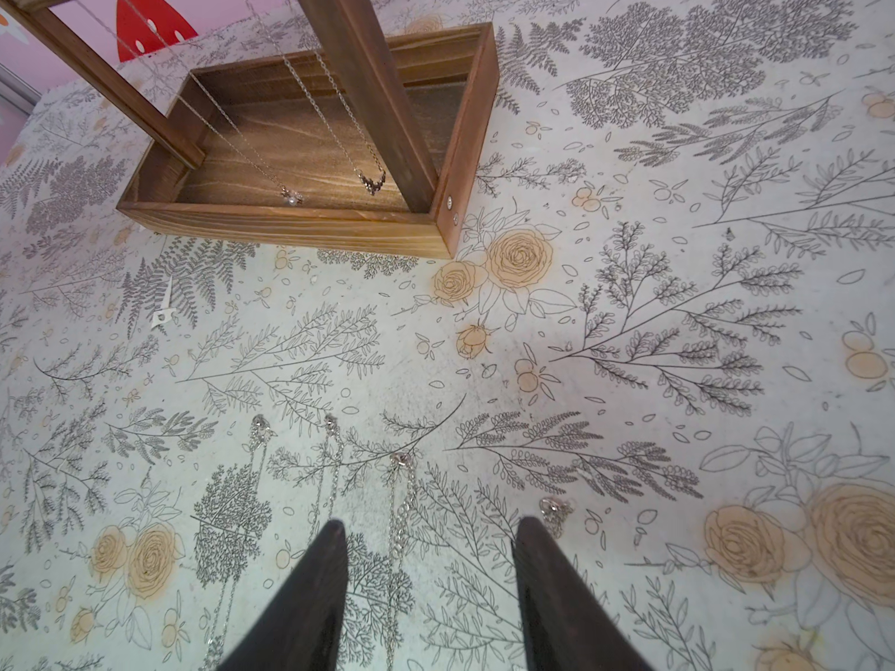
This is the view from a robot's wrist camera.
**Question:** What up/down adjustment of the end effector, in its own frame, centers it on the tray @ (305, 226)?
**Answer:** The up/down offset of the tray @ (305, 226) from the tool axis, in the gripper's own frame, is 1.4 inches up.

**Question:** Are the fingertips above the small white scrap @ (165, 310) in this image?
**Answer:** No.

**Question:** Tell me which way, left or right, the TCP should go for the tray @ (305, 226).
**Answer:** The side of the gripper that the tray @ (305, 226) is on is the left.

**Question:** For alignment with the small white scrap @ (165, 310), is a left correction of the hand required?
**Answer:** yes

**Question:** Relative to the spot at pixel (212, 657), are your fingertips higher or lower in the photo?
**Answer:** The fingertips are higher in the photo.

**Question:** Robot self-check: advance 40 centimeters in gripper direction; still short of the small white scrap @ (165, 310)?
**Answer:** no

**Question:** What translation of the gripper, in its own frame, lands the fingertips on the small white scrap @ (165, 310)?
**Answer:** Using the gripper's own axes, the move from the fingertips to the small white scrap @ (165, 310) is 8.3 inches to the left, 1.1 inches down and 8.1 inches forward.

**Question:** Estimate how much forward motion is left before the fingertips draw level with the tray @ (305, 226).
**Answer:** The along-axis distance from the fingertips to the tray @ (305, 226) works out to 7.1 inches.

